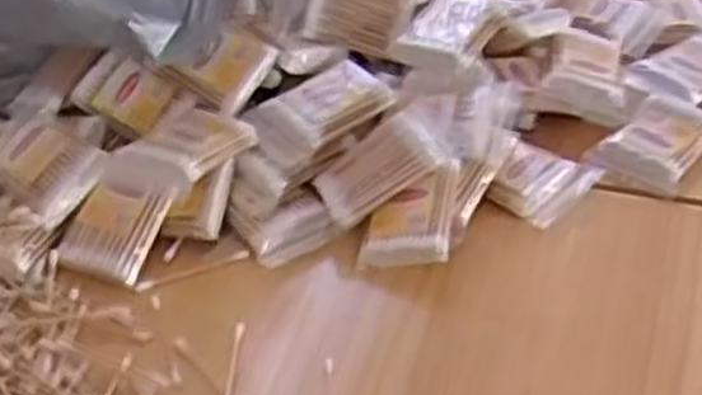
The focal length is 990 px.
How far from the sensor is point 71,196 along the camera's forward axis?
627 mm

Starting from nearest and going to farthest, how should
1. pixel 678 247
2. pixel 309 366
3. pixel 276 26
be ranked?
1. pixel 309 366
2. pixel 678 247
3. pixel 276 26

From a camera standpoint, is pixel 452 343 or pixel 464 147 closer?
pixel 452 343

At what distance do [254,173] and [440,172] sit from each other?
0.399 feet

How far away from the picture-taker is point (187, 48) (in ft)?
2.213

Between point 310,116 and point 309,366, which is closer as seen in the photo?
point 309,366

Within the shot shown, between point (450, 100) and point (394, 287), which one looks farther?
point (450, 100)

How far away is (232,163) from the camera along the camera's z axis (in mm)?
645

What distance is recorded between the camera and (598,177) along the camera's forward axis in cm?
66.1

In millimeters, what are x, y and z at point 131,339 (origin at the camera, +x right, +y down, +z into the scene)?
(-128, 83, 582)

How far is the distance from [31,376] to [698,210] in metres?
0.424

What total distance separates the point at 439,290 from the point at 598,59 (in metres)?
0.244

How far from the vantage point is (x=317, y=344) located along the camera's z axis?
0.565 metres

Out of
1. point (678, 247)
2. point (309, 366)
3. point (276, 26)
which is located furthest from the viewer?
point (276, 26)

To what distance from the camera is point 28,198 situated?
2.048 feet

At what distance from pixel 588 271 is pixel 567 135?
0.127 meters

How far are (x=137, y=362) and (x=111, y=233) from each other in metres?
0.099

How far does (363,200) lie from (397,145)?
0.137 ft

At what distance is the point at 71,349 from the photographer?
556 millimetres

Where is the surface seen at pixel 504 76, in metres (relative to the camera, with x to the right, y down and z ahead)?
(0.111, -0.088, 0.719)

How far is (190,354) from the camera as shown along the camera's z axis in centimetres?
56.7

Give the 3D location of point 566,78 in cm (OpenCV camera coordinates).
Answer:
(15.1, -8.4, 69.3)

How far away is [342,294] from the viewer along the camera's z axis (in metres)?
0.597
